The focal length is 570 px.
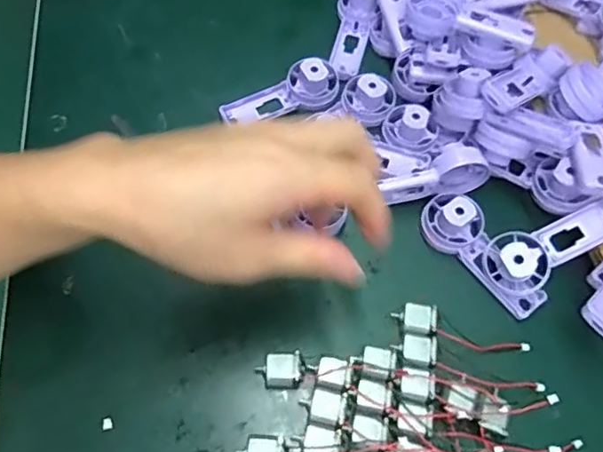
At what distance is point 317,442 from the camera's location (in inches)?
12.85

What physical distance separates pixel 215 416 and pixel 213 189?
163mm

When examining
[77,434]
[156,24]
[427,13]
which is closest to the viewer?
[77,434]

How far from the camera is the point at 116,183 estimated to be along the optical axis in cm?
24.1

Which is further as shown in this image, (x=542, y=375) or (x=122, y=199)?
(x=542, y=375)

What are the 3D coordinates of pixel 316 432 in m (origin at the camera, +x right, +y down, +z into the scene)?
(0.008, 0.115, 0.329)

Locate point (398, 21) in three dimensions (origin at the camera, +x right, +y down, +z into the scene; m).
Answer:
(0.076, -0.161, 0.444)

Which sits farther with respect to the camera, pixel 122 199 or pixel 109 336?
pixel 109 336

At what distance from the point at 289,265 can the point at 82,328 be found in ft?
0.57

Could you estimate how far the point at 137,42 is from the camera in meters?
0.46

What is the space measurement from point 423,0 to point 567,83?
12.1 centimetres

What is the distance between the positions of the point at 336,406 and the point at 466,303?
0.364ft

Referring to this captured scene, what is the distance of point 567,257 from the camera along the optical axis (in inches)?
14.93

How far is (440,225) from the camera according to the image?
390mm

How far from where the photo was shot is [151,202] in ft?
0.79

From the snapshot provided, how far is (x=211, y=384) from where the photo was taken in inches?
13.87

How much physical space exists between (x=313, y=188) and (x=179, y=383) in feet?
0.55

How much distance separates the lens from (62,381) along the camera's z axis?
0.34m

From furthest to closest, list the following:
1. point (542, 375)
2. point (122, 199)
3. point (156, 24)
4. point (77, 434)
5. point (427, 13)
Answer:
point (156, 24) > point (427, 13) > point (542, 375) > point (77, 434) > point (122, 199)

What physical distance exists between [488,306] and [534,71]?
0.17 metres

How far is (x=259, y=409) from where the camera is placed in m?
0.35

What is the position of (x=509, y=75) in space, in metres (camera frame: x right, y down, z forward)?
(0.148, -0.107, 0.409)

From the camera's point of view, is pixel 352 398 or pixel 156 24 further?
pixel 156 24
